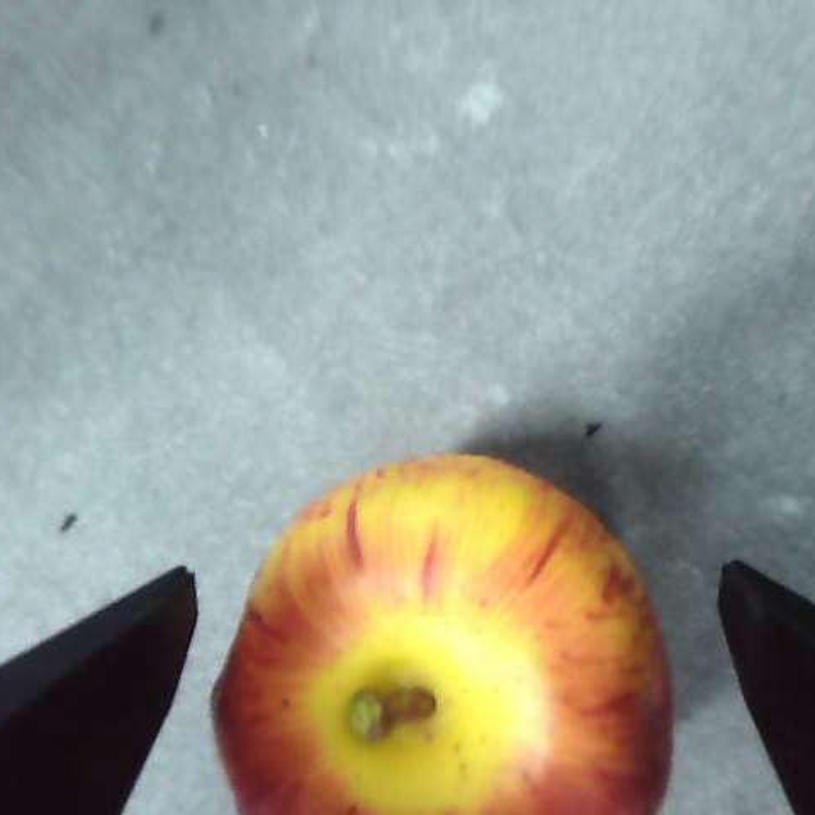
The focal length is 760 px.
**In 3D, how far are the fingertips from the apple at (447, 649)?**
0.023 m

